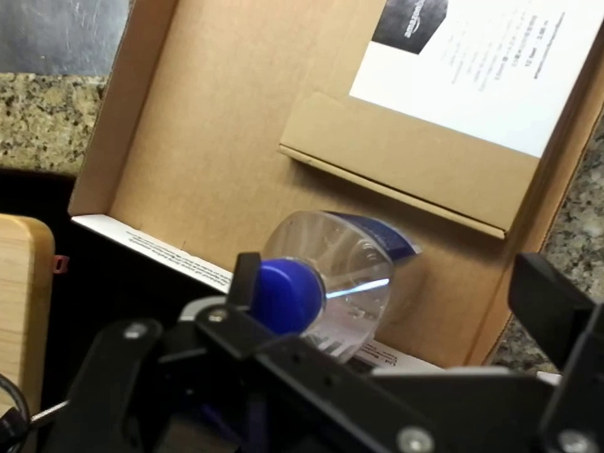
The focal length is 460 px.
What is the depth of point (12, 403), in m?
0.297
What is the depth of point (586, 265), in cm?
29.4
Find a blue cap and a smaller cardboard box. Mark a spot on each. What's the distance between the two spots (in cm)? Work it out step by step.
Blue cap: at (289, 301), depth: about 14.9 cm
Smaller cardboard box: at (428, 109), depth: about 29.6 cm
Offset across the image: about 13.1 cm
Depth offset = 29.6 - 14.9 = 14.7 cm
Distance = sqrt(offset across the image^2 + depth offset^2) = sqrt(13.1^2 + 14.7^2) = 19.7 cm
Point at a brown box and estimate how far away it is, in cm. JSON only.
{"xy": [188, 187], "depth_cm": 37.9}
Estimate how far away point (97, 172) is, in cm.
37.8
